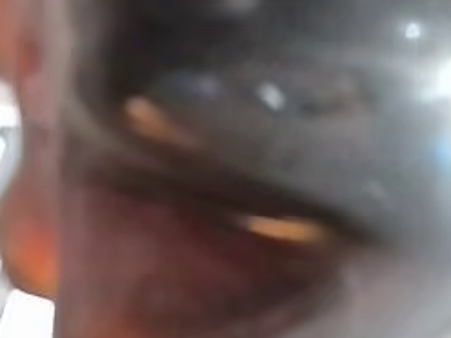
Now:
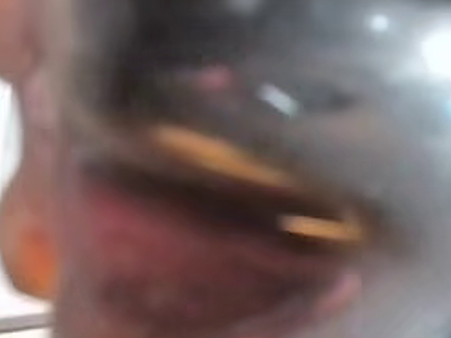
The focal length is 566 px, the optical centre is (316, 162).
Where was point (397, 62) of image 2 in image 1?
moved
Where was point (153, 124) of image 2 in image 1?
moved
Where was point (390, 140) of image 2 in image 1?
moved
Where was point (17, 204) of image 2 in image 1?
on the gripper
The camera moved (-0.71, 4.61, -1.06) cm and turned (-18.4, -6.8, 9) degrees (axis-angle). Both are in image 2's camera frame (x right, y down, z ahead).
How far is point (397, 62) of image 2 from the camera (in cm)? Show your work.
Same point in image 1: it moved, so can't triangulate
Estimated depth ≈ 6.5 cm
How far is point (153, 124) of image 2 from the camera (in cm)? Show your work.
Same point in image 1: it moved, so can't triangulate
Estimated depth ≈ 6.0 cm
